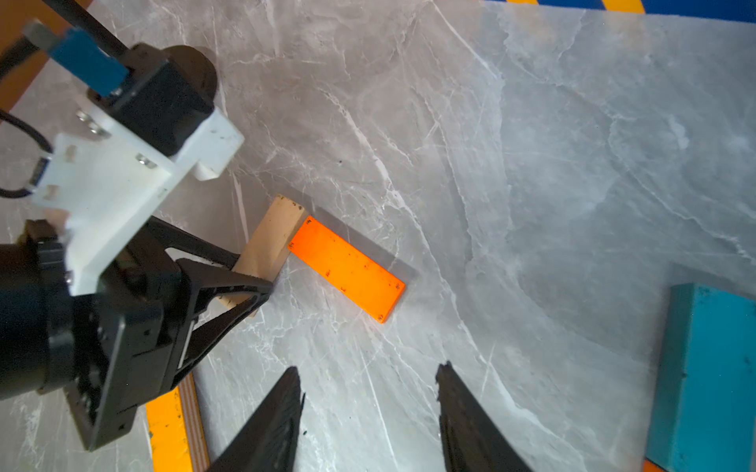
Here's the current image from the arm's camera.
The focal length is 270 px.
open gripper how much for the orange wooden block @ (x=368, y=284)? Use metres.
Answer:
The orange wooden block @ (x=368, y=284) has a width of 0.028 metres.
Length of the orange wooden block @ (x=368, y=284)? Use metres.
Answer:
The maximum extent of the orange wooden block @ (x=368, y=284) is roughly 0.088 metres.
